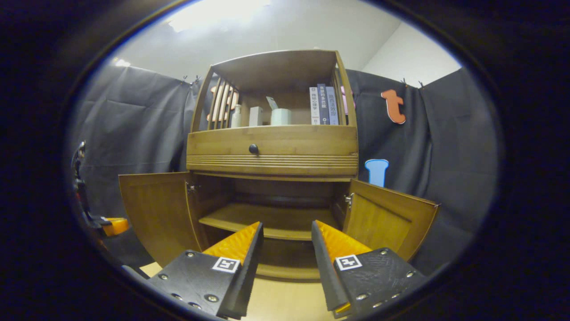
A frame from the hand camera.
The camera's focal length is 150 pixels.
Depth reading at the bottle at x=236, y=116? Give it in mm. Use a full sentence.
Along the camera's viewing axis, the bottle at x=236, y=116 is 618 millimetres out.
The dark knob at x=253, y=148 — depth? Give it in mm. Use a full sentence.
The distance from the camera to the dark knob at x=253, y=148 is 372 millimetres.
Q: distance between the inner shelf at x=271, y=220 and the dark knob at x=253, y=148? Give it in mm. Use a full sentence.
The inner shelf at x=271, y=220 and the dark knob at x=253, y=148 are 362 millimetres apart.
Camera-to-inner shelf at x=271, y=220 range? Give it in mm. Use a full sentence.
In camera coordinates, the inner shelf at x=271, y=220 has a depth of 549 millimetres.
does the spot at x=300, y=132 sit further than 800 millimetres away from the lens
No.
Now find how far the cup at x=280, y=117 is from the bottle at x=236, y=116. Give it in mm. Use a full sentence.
The actual distance between the bottle at x=236, y=116 and the cup at x=280, y=117 is close to 247 millimetres.
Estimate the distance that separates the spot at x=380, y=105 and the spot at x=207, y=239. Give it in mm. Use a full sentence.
The vector from the spot at x=380, y=105 to the spot at x=207, y=239 has a length of 1236 millimetres.
